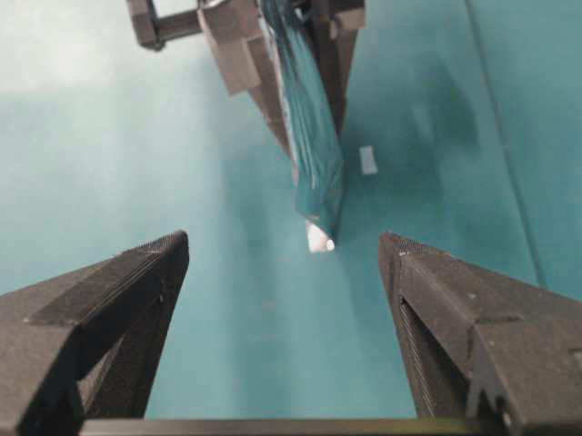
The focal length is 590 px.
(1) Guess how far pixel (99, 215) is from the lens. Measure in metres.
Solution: Looks like 0.373 m.
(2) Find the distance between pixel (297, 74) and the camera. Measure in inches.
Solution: It's 9.8 in away.
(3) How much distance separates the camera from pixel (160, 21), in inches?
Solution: Roughly 11.5 in.
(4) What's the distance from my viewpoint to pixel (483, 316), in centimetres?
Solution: It's roughly 9.2 cm from the lens.
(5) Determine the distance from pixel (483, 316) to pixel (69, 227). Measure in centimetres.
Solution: Estimated: 32.7 cm.
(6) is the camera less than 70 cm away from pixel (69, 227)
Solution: yep
